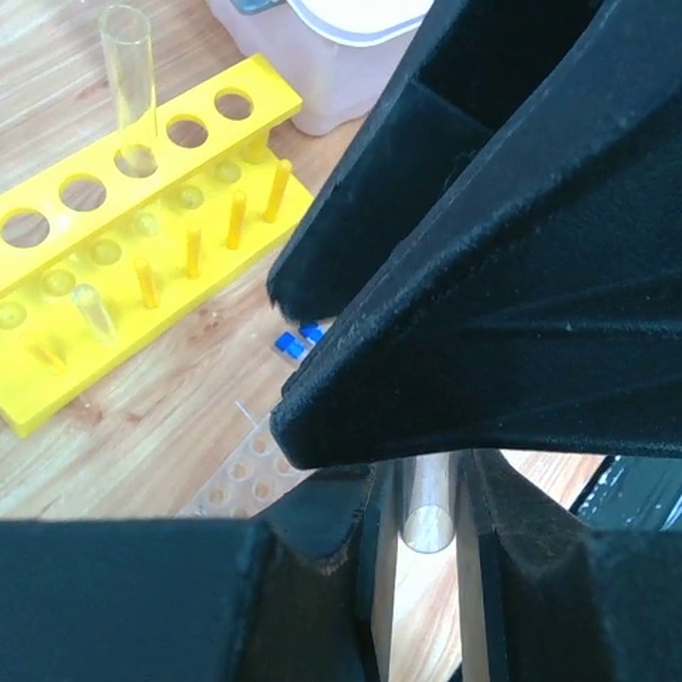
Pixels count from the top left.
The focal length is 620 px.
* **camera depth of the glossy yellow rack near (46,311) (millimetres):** 355
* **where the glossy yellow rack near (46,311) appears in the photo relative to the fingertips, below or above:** above
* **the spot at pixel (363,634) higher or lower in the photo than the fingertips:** lower
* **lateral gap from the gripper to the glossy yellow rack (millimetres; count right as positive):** -227
